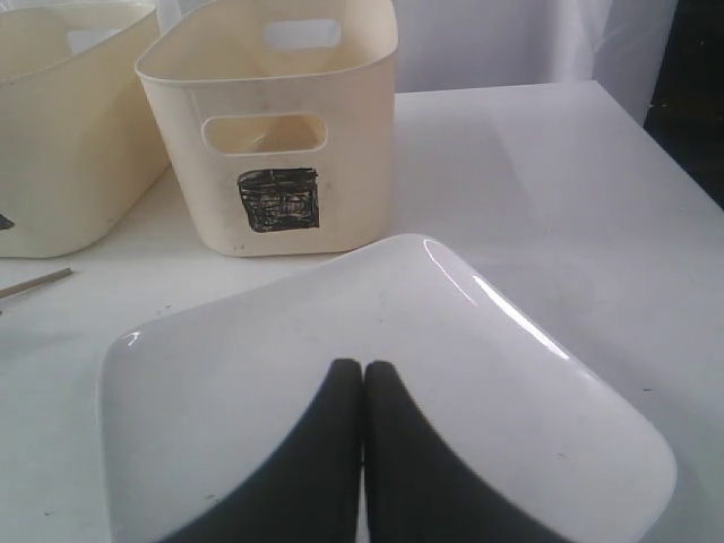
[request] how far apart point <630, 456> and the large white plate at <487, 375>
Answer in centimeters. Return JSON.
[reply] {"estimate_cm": 8}
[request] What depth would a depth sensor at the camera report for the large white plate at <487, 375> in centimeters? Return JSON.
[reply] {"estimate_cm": 32}
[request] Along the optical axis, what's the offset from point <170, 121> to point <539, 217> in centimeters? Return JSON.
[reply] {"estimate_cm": 12}
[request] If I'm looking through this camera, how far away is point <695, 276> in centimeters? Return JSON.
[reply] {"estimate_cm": 39}
